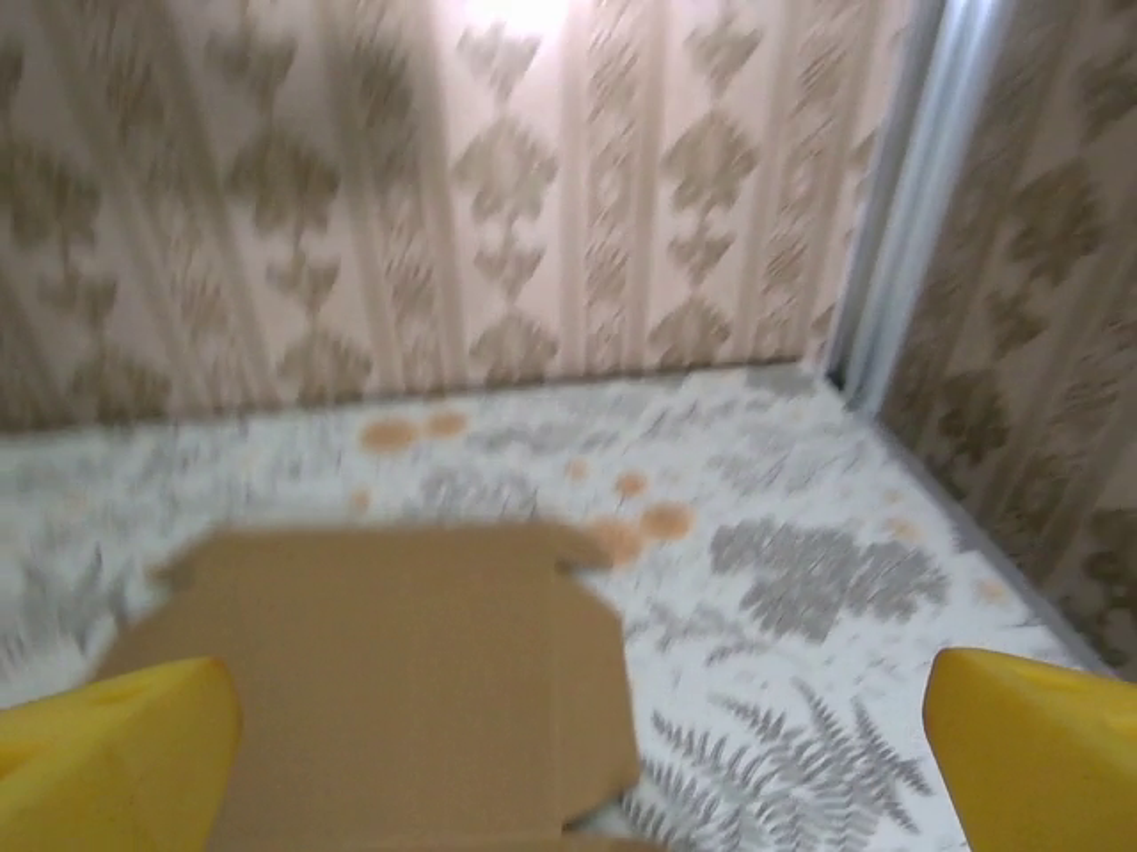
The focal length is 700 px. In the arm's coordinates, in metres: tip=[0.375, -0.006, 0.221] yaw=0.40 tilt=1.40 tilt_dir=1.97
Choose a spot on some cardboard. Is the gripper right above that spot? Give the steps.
Cardboard: at (432, 682)
Going straight down, the gripper lands: below the picture
Error right in the picture ~ -0.066 m
Error up in the picture ~ 0.137 m
Picture right, in the arm's axes = (cos(yaw), sin(yaw)) = (cos(0.40), sin(0.40)) = (0.921, 0.389)
Picture up, in the arm's axes = (-sin(yaw), cos(yaw)) = (-0.389, 0.921)
Move = error right * picture right + error up * picture up = -0.066 * (0.921, 0.389) + 0.137 * (-0.389, 0.921) = (-0.114, 0.101) m
Target = tip + move = (0.375, -0.006) + (-0.114, 0.101) = (0.261, 0.095) m
Length of the move = sqrt((-0.114)**2 + 0.101**2) = 0.152 m
Lined up (within 0.02 m)? 0.152 >= 0.02, so no
